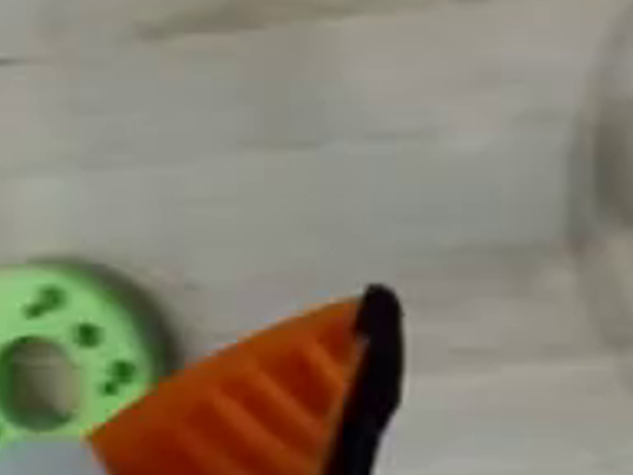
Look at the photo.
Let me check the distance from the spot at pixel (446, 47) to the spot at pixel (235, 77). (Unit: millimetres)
That's roughly 80 mm.
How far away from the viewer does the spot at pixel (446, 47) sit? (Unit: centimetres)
Somewhere near 44.6 cm.
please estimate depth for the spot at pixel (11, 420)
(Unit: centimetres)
50.1 cm or so.
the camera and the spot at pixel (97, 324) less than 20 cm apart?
No.
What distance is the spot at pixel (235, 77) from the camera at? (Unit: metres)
The depth is 0.473 m.
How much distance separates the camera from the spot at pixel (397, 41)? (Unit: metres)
Its depth is about 0.452 m.
